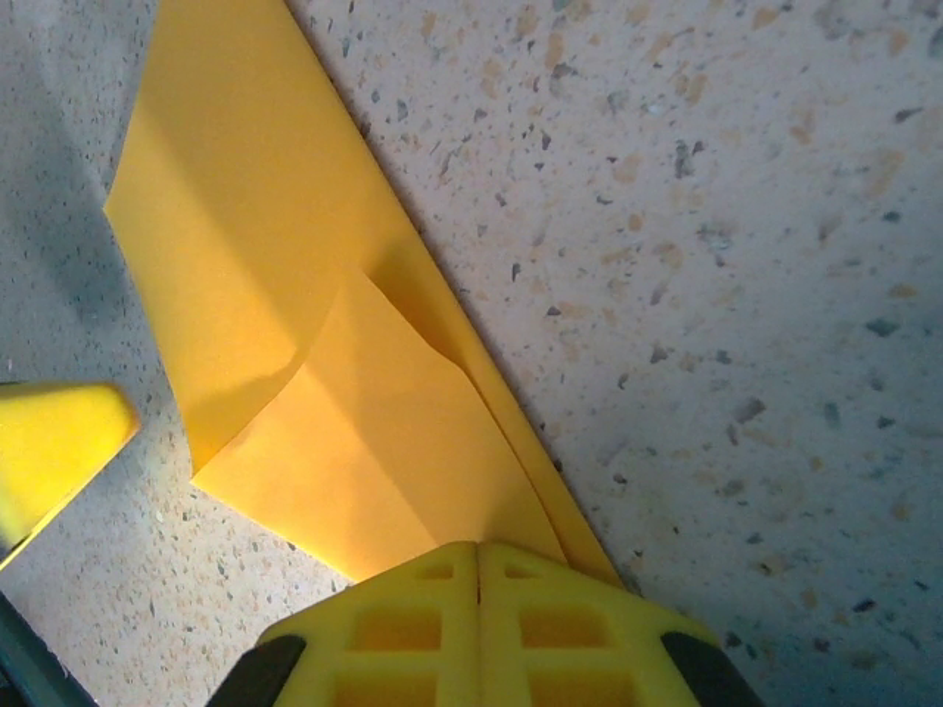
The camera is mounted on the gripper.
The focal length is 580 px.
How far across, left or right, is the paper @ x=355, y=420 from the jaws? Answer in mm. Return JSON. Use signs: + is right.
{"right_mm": -24}

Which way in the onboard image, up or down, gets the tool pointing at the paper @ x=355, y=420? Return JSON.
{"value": "up"}

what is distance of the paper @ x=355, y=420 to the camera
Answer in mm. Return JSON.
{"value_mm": 109}

